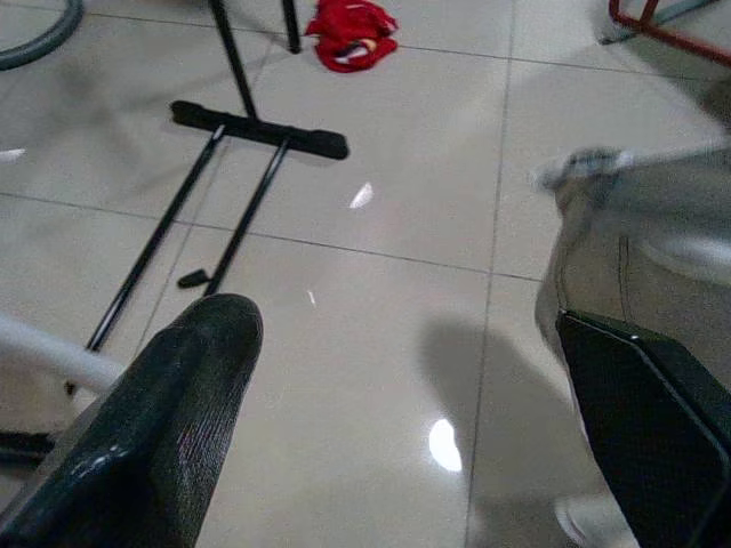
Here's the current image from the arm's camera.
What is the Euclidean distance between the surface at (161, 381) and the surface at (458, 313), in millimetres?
743

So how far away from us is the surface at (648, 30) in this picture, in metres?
1.014

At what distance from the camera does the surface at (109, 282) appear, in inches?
32.2

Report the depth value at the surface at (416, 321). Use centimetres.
78.1

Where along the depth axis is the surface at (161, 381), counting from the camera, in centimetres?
6.5

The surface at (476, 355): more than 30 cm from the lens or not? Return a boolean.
True

